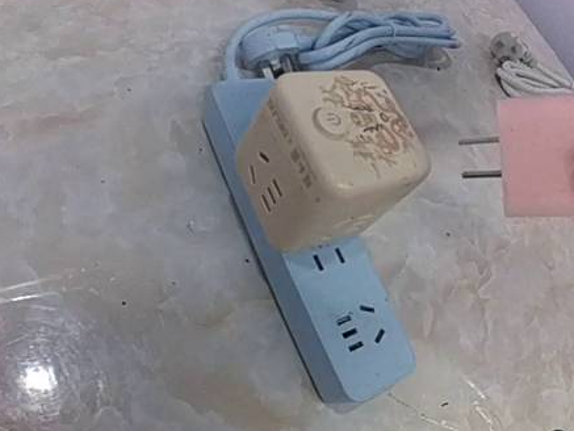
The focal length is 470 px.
front-most of the blue power strip at <352, 335>, the beige cube socket at <332, 158>: The beige cube socket
front-most of the pink plug at <551, 158>, the spot at pixel <105, 276>: The pink plug at <551, 158>
front-most of the spot at pixel <335, 249>, the spot at pixel <406, 93>: The spot at pixel <335, 249>
front-most of the spot at pixel <428, 96>, the spot at pixel <294, 130>: The spot at pixel <294, 130>
front-most of the spot at pixel <184, 292>, the spot at pixel <409, 331>: The spot at pixel <184, 292>
